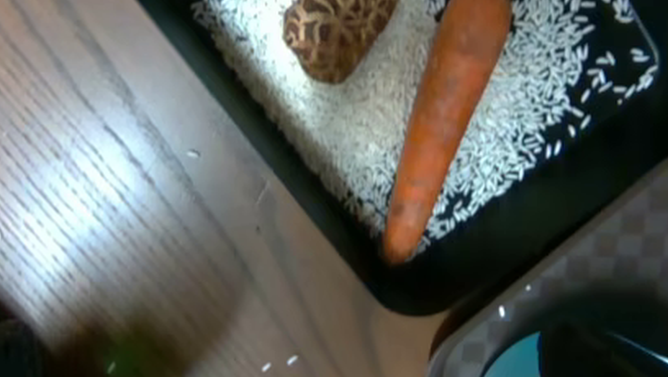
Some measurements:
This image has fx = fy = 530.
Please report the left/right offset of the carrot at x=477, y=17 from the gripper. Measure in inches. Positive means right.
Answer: 3.0
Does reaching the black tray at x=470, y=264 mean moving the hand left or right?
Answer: right
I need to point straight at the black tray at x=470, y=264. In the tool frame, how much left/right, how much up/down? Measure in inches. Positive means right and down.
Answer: (3.4, 3.3)
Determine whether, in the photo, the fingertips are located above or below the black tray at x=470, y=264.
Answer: below
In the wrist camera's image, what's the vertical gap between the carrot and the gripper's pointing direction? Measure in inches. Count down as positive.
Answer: -1.1
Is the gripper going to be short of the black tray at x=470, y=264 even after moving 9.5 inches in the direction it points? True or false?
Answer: false
